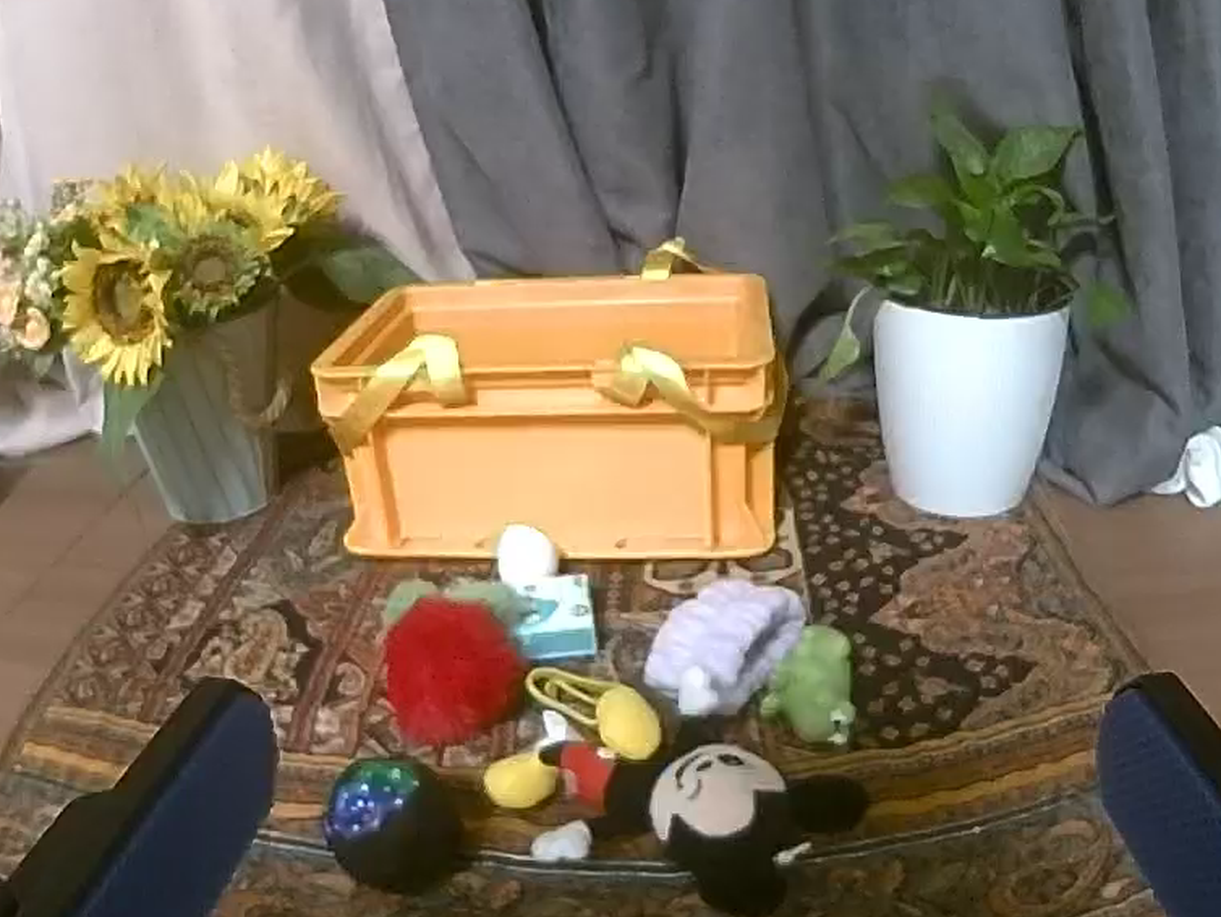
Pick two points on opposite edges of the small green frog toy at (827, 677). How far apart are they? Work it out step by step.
Actual size ≈ 5.6 cm
Edges: (797, 740), (847, 638)
Size in pixels = √((847 − 797)² + (740 − 638)²) = 114 px
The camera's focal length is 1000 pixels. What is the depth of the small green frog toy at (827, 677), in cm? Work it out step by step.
Depth = focal length × actual size ÷ size in pixels = 1000 × 5.6 ÷ 114 = 49.1 cm
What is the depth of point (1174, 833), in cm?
8.4
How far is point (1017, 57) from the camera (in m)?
0.639
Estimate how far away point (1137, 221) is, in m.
0.609
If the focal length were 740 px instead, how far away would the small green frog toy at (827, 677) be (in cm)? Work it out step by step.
Depth = focal length × actual size ÷ size in pixels = 740 × 5.6 ÷ 114 = 36.4 cm
